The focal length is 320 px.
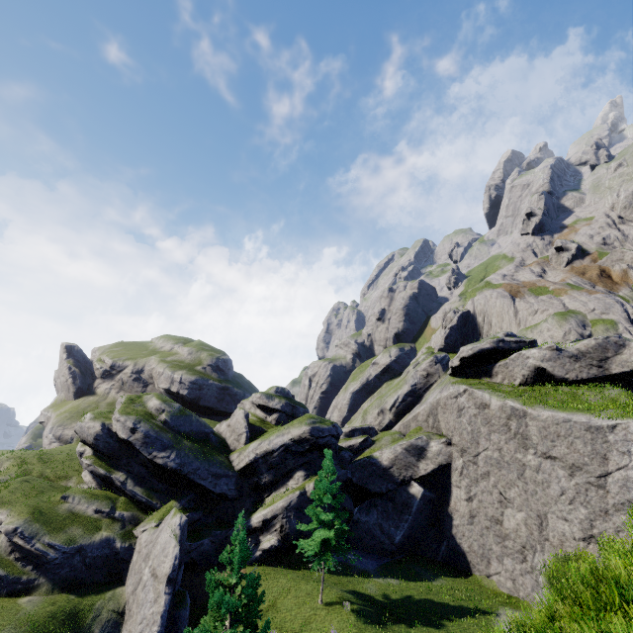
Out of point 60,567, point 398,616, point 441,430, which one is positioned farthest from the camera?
point 441,430

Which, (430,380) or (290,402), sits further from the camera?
(430,380)

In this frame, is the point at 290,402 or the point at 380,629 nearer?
the point at 380,629

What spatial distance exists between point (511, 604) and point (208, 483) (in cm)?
2815

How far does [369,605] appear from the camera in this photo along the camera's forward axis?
2405cm

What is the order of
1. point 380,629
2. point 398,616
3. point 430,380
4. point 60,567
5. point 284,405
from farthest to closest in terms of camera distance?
point 430,380 > point 284,405 > point 60,567 > point 398,616 > point 380,629

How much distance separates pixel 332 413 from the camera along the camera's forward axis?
68.0 meters

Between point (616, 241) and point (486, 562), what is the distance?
2889 inches

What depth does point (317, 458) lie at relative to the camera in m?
32.9

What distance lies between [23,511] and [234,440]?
738 inches

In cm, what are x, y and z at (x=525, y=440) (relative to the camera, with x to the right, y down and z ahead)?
(1820, 1080, 2753)

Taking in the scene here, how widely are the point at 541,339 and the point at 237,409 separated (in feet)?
142

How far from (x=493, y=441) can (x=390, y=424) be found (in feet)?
59.8

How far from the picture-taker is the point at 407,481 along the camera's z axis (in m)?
35.1

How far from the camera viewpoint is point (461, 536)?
106 feet

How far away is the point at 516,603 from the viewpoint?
25.9m

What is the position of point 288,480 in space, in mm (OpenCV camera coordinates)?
(-2883, 16744, 32375)

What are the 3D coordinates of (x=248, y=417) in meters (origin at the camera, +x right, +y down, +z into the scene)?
(-8.50, 12.71, 39.69)

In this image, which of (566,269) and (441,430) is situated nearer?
(441,430)

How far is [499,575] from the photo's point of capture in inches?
1102

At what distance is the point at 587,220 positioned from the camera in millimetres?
79500

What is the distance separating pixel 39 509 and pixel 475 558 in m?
40.0

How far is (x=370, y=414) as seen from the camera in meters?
48.9
